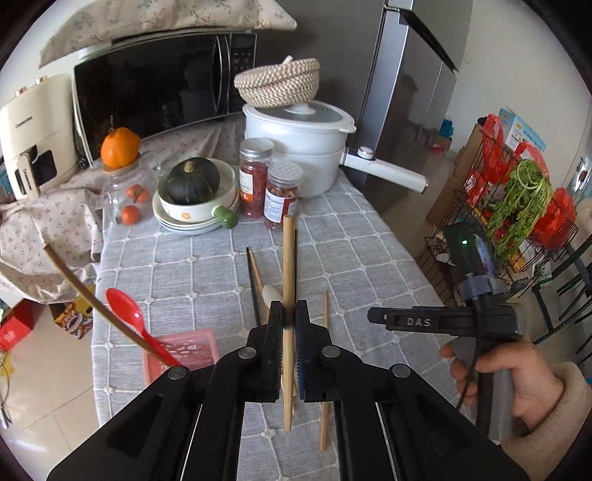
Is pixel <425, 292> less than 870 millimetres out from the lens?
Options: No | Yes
Yes

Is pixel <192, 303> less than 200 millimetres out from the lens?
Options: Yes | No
No

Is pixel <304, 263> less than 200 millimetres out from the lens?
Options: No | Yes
No

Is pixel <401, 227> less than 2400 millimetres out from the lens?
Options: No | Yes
Yes

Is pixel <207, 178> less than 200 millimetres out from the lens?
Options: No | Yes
No

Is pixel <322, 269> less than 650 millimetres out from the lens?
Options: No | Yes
Yes

